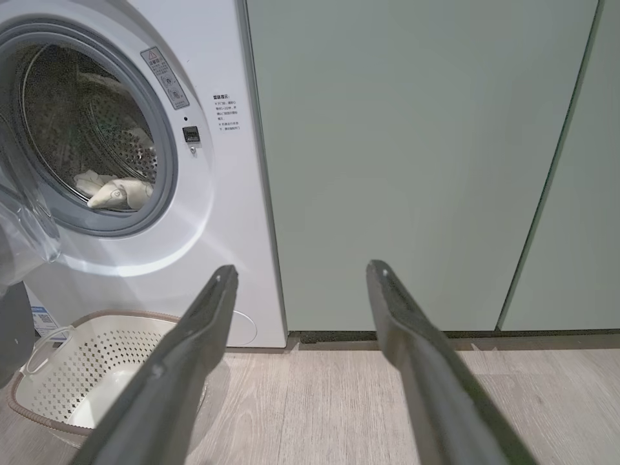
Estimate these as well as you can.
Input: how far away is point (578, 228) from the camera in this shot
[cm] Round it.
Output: 50
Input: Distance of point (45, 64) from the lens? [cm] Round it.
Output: 49
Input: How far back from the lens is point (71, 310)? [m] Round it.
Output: 0.64
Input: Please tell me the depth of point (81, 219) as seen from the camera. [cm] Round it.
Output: 56
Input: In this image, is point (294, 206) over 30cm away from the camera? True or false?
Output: True
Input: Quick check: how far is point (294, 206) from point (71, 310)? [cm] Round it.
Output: 54
